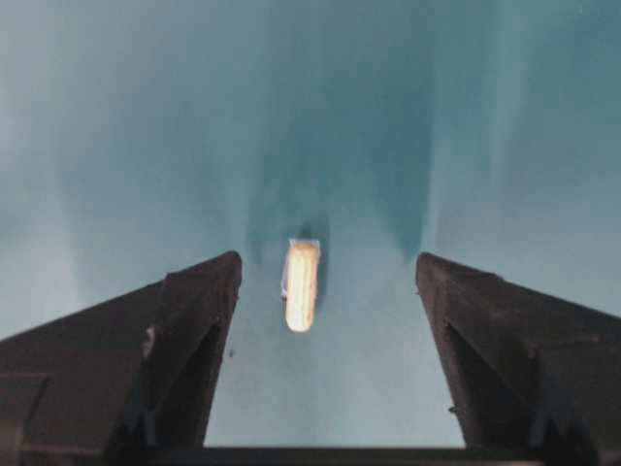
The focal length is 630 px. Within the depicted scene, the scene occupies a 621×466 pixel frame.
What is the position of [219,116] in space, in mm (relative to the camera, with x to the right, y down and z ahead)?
(-20, -29, 145)

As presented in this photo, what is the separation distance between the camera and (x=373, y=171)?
0.485 feet

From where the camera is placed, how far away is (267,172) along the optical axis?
5.87 inches

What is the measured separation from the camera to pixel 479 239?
0.499 ft

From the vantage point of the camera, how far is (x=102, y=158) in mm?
150

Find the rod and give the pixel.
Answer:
[302, 284]

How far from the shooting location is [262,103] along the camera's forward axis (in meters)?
0.14

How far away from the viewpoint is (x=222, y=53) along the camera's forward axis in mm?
141

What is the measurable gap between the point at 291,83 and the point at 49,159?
2.38 inches

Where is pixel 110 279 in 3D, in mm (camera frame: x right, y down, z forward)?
(-50, 9, 160)

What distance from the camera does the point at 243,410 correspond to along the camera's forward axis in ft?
0.56

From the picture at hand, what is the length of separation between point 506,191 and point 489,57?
0.03m

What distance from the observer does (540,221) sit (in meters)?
0.15

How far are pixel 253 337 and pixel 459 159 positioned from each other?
68mm

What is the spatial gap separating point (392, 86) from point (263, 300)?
0.06m
